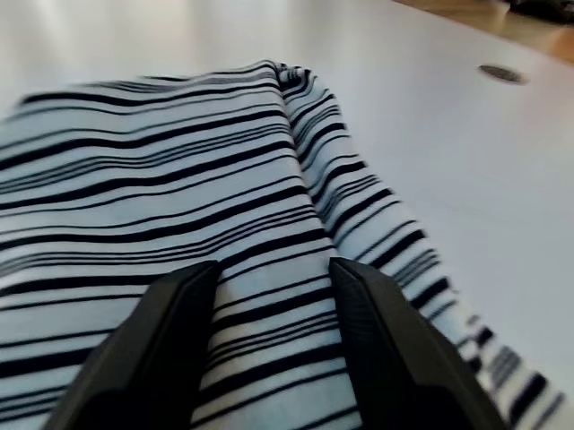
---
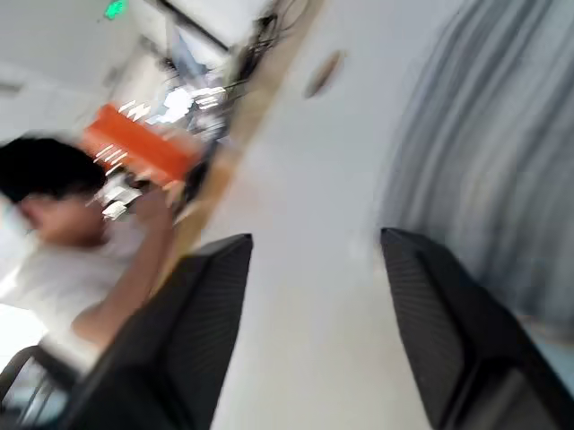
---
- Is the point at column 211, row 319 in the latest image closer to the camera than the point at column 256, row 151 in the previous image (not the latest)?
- Yep.
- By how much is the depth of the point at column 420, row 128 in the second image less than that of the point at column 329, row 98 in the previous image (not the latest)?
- 1.5 inches.
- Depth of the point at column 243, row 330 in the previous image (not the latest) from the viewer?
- Roughly 3.4 inches.
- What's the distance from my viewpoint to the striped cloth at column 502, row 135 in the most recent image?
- Roughly 3.8 inches.
